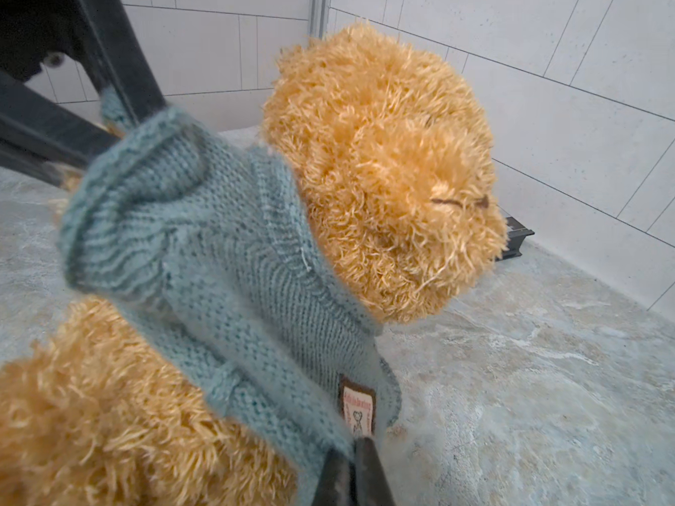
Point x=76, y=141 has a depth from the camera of 81 millimetres.
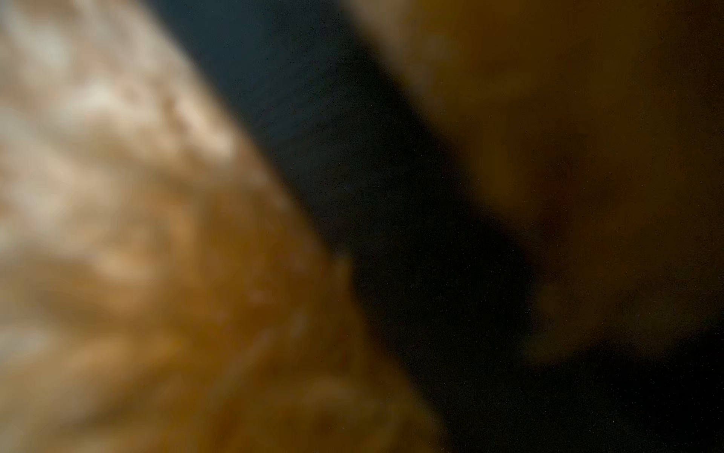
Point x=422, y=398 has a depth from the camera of 50 millimetres.
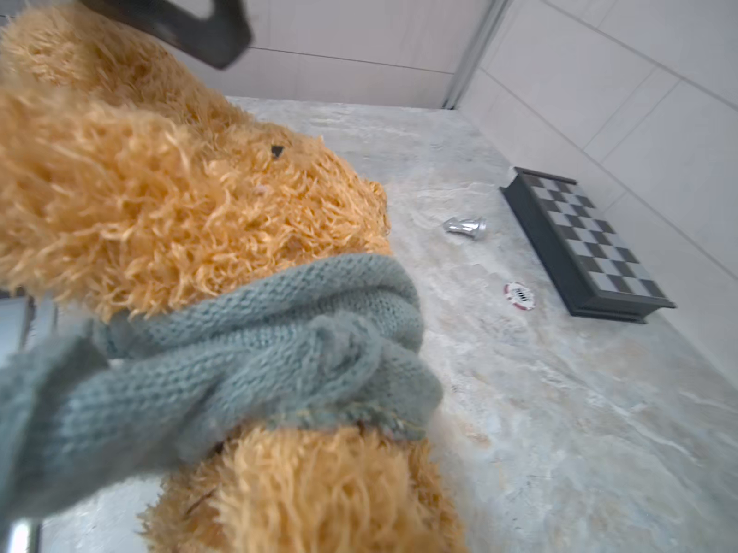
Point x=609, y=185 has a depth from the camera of 578 millimetres.
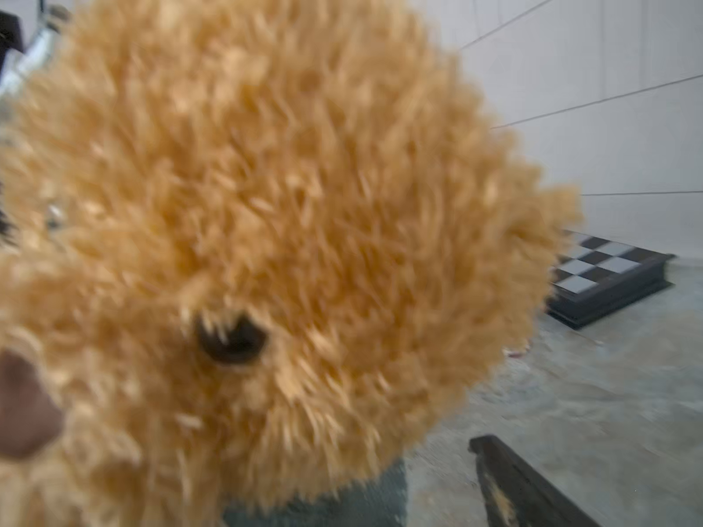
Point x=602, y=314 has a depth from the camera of 376 millimetres.
